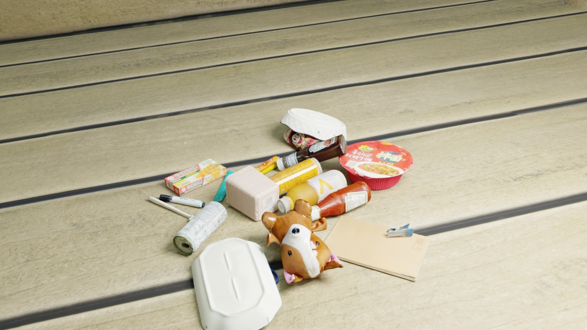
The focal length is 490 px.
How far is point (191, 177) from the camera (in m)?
1.34
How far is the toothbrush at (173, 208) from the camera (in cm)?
123.8
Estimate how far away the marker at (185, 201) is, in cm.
126.4
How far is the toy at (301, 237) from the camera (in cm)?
102.6
